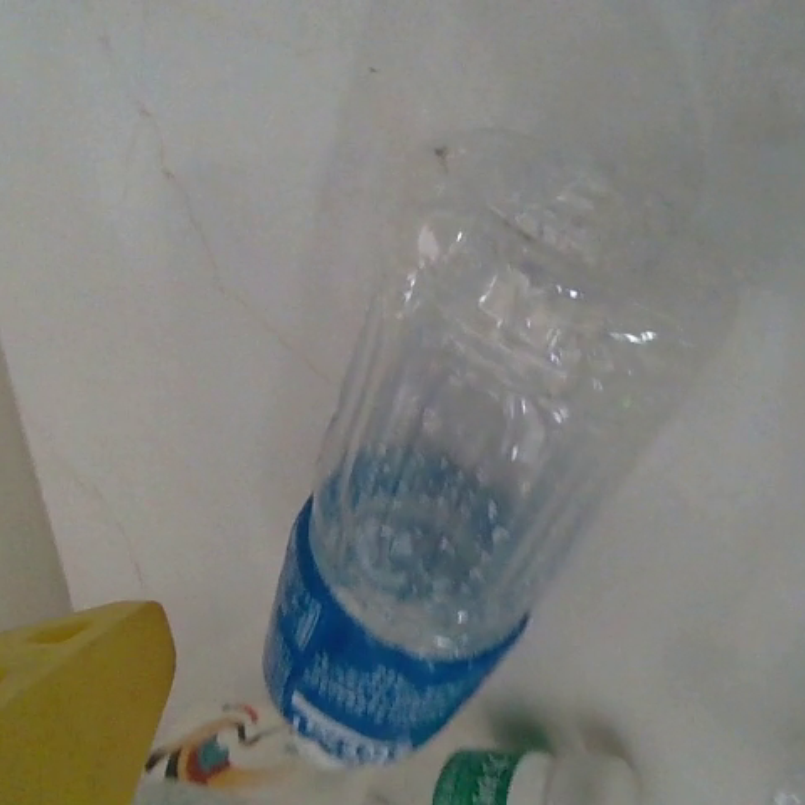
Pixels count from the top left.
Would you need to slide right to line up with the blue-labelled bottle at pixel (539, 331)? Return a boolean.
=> True
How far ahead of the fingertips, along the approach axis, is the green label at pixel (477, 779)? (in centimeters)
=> 6.6 centimeters
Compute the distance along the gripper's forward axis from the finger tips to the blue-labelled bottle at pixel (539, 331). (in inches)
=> 3.4 inches
